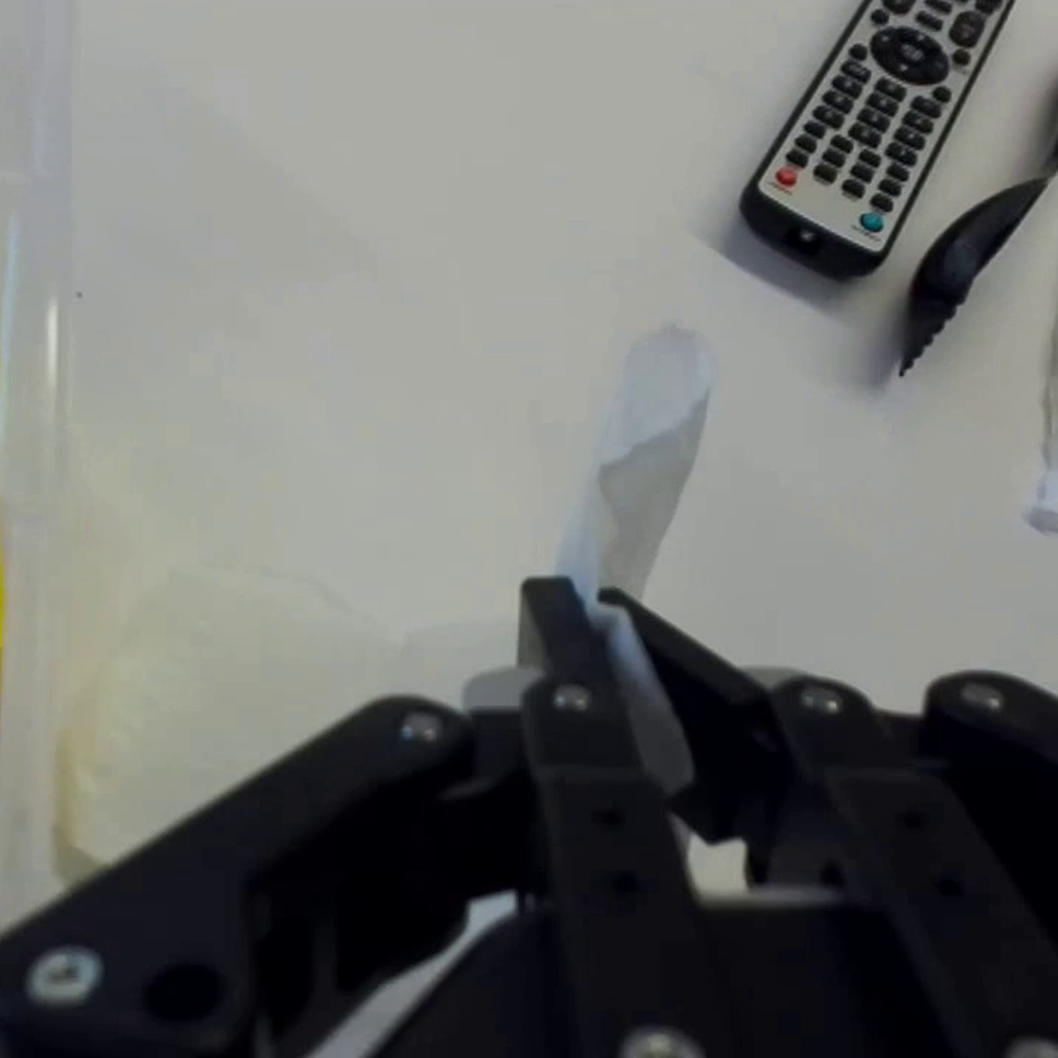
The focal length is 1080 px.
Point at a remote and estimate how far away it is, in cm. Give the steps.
Pixel: (851, 159)
Endpoints: (812, 84), (940, 147)
Span in pixels = sqrt((940 - 812)^2 + (147 - 84)^2) = 143 px
True span: about 5.1 cm
Depth = focal length * true span / span in pixels = 1080 * 5.1 / 143 = 38.5 cm
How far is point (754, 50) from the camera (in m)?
0.431
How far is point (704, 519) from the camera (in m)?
0.323
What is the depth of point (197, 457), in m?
0.306
